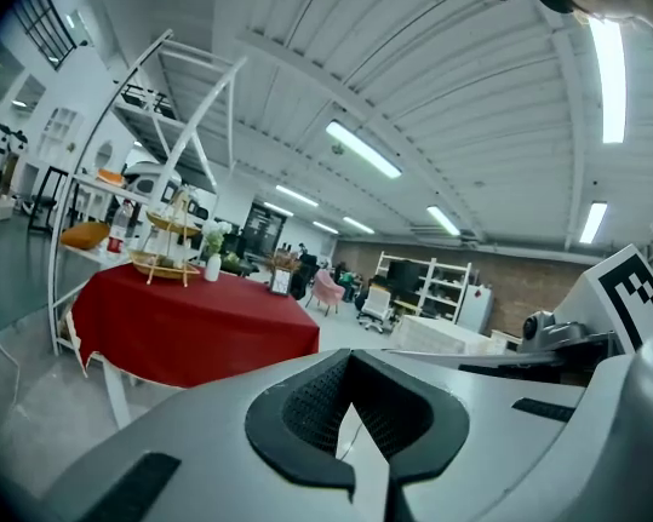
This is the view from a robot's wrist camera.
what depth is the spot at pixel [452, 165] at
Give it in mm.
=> I'd estimate 2098 millimeters.
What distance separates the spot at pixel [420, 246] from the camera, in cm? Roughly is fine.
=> 506 centimeters.
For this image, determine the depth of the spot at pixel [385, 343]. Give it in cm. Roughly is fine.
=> Maybe 295 centimeters.
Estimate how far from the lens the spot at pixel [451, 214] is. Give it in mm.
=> Somewhere near 3379 millimeters.
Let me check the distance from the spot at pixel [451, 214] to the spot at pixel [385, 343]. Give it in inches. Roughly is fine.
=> My estimate is 118 inches.
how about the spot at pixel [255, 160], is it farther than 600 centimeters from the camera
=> no
